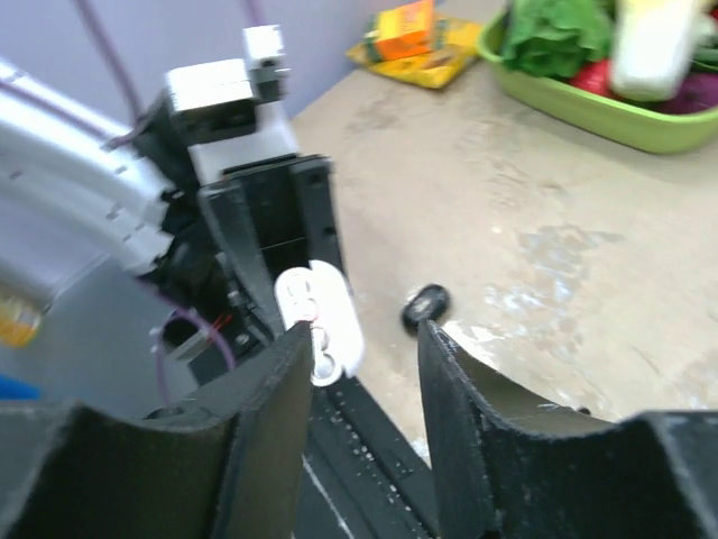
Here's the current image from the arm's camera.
nearer item, the spot at pixel [540, 76] vs the spot at pixel [373, 514]: The spot at pixel [373, 514]
measured depth of the spot at pixel [463, 316]: 518 mm
nearest pick (the spot at pixel [494, 240], the spot at pixel [241, 185]): The spot at pixel [241, 185]
distance from camera to the spot at pixel [535, 435]: 43 mm
sensor-to-spot at pixel [339, 282] distance: 240 mm
distance the spot at pixel [540, 76] to the spot at pixel [463, 316]: 321 mm
